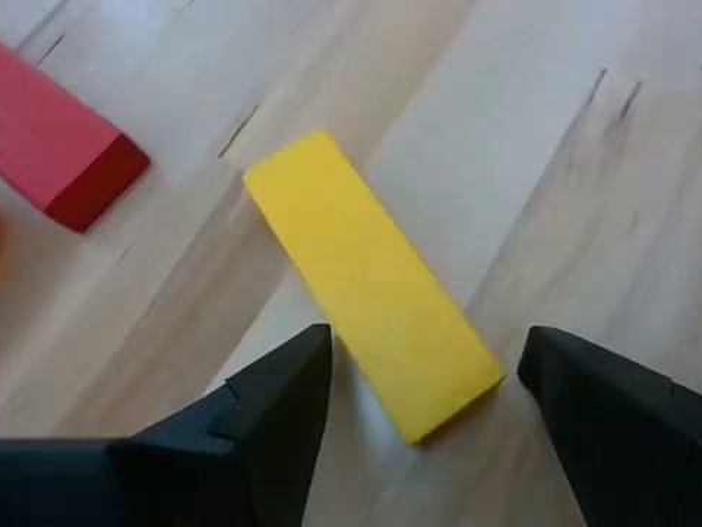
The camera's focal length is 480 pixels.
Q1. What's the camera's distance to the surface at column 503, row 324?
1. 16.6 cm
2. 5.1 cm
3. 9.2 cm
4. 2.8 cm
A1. 3

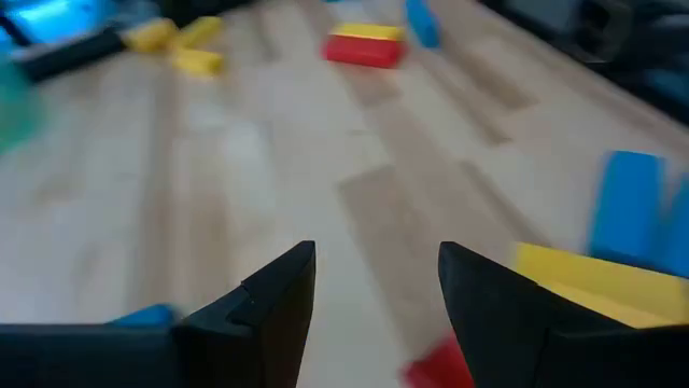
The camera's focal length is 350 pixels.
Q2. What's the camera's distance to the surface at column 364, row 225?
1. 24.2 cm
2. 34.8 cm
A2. 1

